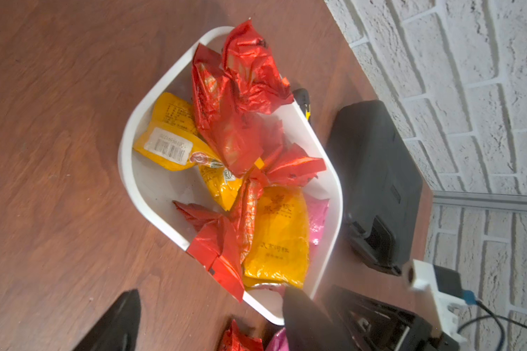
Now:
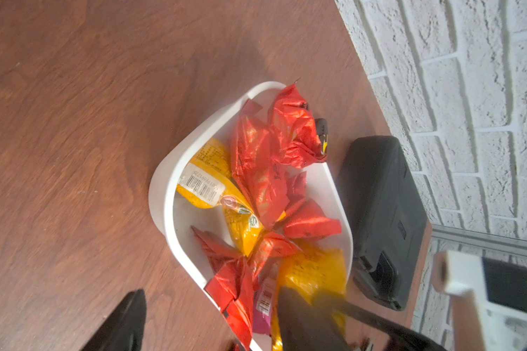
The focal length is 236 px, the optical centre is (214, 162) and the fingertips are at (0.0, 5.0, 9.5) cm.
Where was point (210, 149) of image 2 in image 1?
[175, 110]
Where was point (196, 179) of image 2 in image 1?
[163, 141]
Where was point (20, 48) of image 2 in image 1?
out of view
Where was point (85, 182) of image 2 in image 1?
[56, 166]
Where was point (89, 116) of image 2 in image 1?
[53, 100]
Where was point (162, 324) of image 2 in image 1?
[152, 303]
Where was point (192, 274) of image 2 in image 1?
[175, 241]
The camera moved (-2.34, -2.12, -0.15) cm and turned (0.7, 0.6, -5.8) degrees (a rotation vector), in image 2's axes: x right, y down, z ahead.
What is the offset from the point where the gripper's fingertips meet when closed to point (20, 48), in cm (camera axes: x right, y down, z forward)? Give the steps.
Same point in image 1: out of view, so can't triangulate
Depth ≈ 15.4 cm
Right of the camera ≈ -12.6 cm
Down from the camera ≈ -7.0 cm
Offset = (right, down, depth) - fingertips = (-12.6, -7.0, 15.4) - (0.0, 5.0, 9.5) = (-12.6, -12.0, 5.9) cm
Between the fingers? no
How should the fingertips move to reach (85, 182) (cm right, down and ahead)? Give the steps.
Same point in image 1: (56, 166)
Lens distortion: small
Without the rotation = (56, 166) rotated by (-0.7, -0.6, 5.8) degrees = (53, 153)
Disparity in x = 53 - 85 = -32 px
Pixels from centre = 53 - 214 = -161 px
Depth = (focal length × move right - pixels from centre × move ahead) / disparity = (236 × (-2.34) - (-161) × (-0.15)) / (-32) = (-552.24 - 24.15) / (-32) = -576.39 / (-32) = 18.0 cm
Right of the camera = (x - centre x) × depth / focal length = (85 - 214) × 18.0 / 236 = -9.8 cm
Down from the camera = (y - centre y) × depth / focal length = (182 - 162) × 18.0 / 236 = 1.5 cm
Offset = (right, down, depth) - fingertips = (-9.8, 1.5, 18.0) - (0.0, 5.0, 9.5) = (-9.8, -3.5, 8.5) cm
Between the fingers? no
